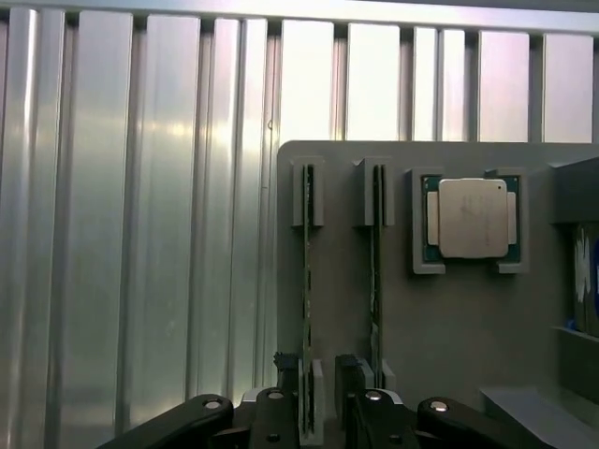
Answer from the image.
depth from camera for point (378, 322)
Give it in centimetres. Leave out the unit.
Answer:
18.4
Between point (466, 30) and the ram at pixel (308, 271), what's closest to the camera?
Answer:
ram at pixel (308, 271)
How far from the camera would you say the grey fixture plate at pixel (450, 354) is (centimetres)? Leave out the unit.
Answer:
20.8
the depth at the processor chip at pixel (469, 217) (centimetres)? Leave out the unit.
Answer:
19.6
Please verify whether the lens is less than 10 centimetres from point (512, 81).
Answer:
no
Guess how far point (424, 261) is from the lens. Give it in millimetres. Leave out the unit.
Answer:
199
